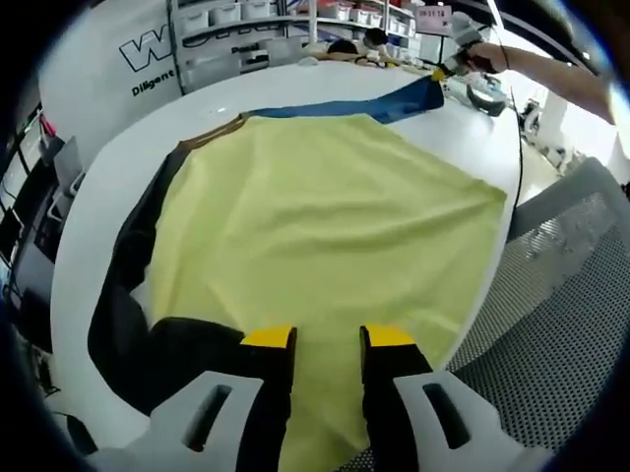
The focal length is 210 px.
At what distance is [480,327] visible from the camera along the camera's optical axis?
11.2 cm

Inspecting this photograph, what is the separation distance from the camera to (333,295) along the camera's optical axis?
0.440ft

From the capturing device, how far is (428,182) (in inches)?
8.09

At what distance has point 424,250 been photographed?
15.4cm

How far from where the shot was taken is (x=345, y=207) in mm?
181

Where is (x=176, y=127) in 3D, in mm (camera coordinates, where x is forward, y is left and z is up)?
(363, 344, 261)

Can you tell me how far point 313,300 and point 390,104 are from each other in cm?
39.6

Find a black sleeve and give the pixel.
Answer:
(123,324)

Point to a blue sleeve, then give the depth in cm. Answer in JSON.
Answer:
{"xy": [384, 101], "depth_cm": 35.3}

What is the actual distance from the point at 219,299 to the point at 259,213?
0.081 m

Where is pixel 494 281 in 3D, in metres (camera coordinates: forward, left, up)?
(0.133, -0.154, -0.040)

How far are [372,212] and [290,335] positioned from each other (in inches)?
4.81

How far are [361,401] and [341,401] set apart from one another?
1.2 cm

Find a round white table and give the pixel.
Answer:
(108, 187)

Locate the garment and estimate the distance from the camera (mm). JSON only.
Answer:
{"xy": [315, 226], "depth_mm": 168}

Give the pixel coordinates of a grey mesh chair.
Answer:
[561,324]

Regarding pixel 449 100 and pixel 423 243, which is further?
pixel 449 100

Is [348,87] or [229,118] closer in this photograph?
[229,118]

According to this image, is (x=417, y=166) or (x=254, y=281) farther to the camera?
(x=417, y=166)

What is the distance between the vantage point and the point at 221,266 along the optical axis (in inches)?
5.72

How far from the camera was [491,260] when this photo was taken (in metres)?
0.145

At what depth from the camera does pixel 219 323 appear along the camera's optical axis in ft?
0.394
